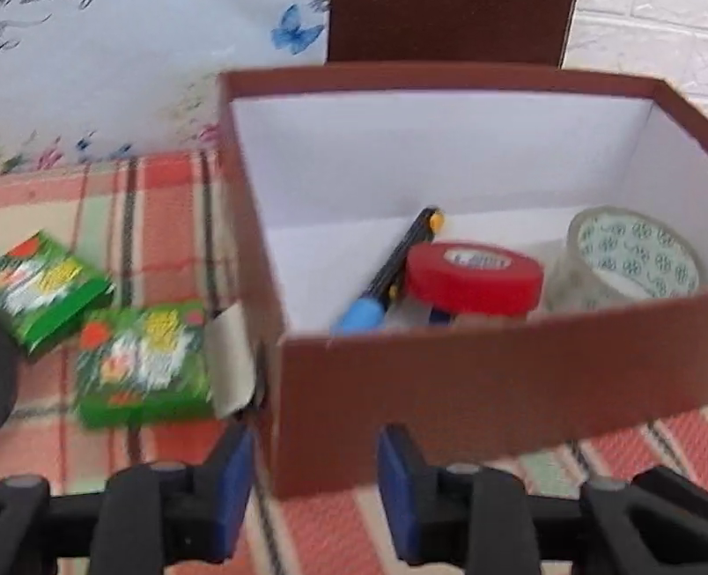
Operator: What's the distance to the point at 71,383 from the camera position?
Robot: 29 cm
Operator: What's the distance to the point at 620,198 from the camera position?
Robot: 44 cm
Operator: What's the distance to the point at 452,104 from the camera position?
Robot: 36 cm
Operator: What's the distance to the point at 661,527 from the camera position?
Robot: 8 cm
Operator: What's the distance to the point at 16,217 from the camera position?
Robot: 37 cm
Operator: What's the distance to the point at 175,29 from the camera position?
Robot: 40 cm
